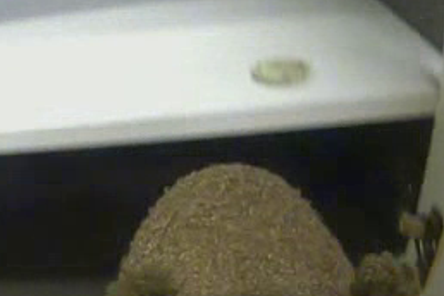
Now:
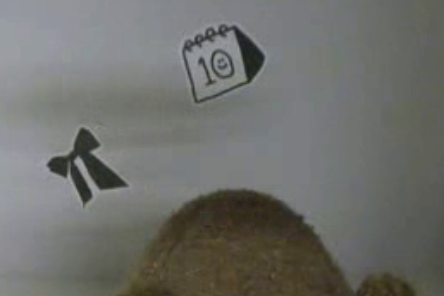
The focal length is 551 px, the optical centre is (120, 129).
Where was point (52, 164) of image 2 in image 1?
out of view
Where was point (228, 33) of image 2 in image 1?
out of view
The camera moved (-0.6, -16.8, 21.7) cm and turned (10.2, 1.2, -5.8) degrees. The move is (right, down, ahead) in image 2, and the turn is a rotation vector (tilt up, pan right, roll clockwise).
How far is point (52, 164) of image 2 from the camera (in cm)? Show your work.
Same point in image 1: out of view, so can't triangulate
Estimated depth ≈ 31.3 cm
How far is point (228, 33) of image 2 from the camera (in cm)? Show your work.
Same point in image 1: out of view, so can't triangulate
Estimated depth ≈ 27.7 cm
